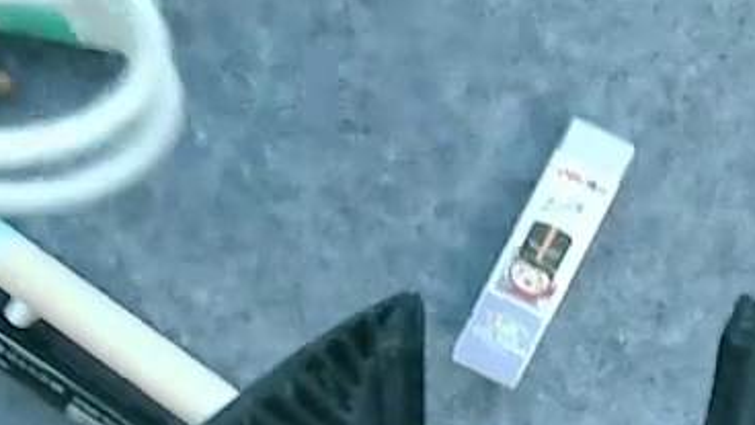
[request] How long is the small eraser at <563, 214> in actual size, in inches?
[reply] 2.3 inches
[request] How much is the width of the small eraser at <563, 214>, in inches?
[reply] 0.6 inches
